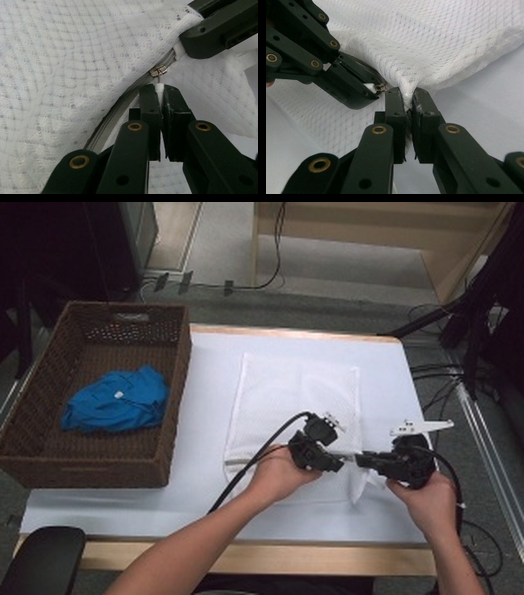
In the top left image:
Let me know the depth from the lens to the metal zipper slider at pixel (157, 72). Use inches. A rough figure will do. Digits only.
4
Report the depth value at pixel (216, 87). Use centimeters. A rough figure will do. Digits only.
11
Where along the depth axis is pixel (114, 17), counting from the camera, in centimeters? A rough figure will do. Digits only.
15
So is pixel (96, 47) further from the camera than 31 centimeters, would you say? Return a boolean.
false
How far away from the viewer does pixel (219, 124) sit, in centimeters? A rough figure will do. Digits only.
11
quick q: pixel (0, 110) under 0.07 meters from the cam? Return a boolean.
false
